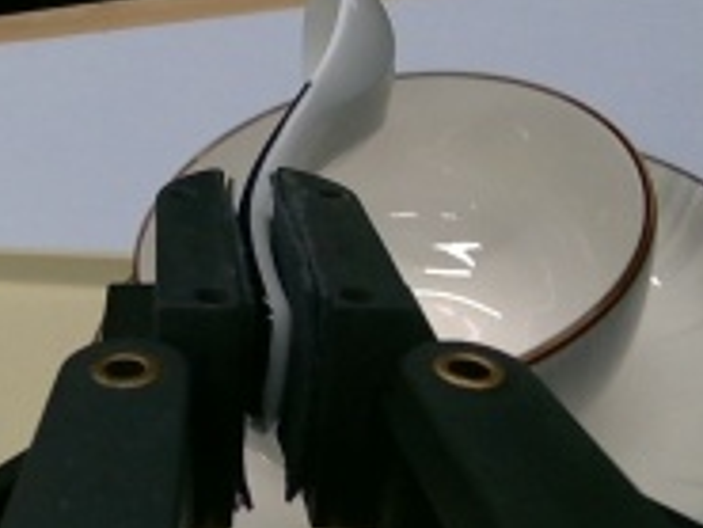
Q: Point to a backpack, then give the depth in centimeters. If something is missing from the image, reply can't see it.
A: can't see it
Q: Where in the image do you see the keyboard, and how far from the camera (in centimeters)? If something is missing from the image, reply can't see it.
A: can't see it
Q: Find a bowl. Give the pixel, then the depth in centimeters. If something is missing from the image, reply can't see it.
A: x=518, y=180, 22cm
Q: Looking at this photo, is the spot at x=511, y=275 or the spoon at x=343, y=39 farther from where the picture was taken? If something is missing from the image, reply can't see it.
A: the spot at x=511, y=275
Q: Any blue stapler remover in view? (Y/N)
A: N
